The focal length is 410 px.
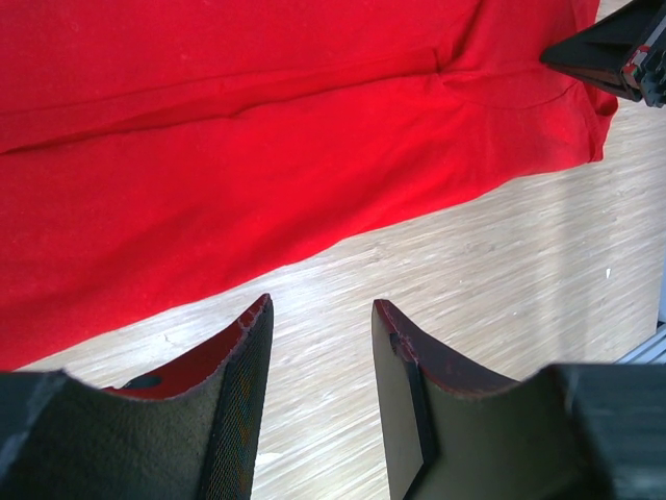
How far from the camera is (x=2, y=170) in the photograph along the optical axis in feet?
0.661

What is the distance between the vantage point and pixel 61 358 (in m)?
0.233

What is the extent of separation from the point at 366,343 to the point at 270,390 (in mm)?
90

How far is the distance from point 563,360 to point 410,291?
0.297 m

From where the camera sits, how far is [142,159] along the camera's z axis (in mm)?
230

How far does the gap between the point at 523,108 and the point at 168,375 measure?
388 mm

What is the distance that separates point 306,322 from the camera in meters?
0.312

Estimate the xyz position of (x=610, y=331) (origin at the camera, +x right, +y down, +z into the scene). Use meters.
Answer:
(0.389, 0.112, 0.569)

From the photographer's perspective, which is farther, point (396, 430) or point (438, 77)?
point (438, 77)

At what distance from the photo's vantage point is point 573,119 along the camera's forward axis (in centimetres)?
41.0

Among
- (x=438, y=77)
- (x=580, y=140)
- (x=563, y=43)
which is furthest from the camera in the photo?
(x=580, y=140)

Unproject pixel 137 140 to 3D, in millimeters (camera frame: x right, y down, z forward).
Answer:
(-110, -63, 228)

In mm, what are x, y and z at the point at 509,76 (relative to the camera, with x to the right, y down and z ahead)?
(153, -153, 352)

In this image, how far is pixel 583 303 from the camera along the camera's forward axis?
51.6 centimetres

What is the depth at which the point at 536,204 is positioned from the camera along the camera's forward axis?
1.401 feet

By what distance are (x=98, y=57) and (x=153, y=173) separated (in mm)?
64

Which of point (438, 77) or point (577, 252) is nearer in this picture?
point (438, 77)

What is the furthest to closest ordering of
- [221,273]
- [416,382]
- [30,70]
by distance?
[221,273] → [30,70] → [416,382]

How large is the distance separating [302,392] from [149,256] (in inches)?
6.31

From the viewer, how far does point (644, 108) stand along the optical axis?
499 mm

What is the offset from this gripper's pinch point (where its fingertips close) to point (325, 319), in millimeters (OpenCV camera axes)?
(-4, 34, 171)

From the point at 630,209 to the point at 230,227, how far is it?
1.741ft

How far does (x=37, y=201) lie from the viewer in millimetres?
210

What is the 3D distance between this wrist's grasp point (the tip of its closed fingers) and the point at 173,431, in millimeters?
101

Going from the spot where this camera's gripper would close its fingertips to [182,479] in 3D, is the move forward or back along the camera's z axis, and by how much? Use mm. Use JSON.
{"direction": "back", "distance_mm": 89}

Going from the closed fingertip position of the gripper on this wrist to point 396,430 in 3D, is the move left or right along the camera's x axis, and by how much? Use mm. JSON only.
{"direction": "right", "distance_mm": 18}

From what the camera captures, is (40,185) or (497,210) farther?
(497,210)
